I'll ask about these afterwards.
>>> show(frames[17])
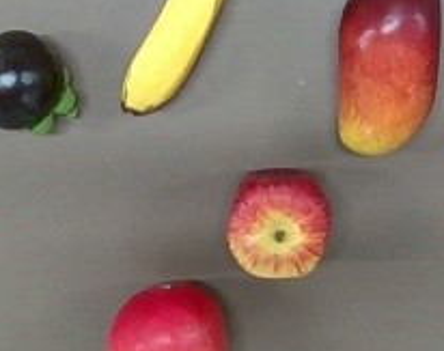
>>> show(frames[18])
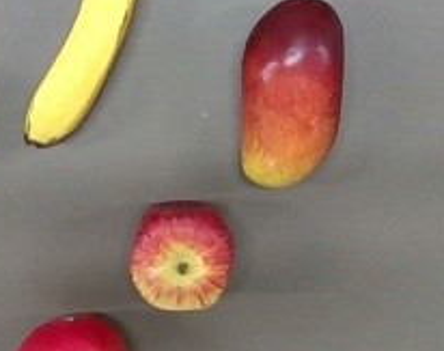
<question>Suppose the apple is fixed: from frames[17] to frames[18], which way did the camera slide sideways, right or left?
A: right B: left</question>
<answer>A</answer>
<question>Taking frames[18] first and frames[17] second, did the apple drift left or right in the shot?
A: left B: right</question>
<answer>B</answer>
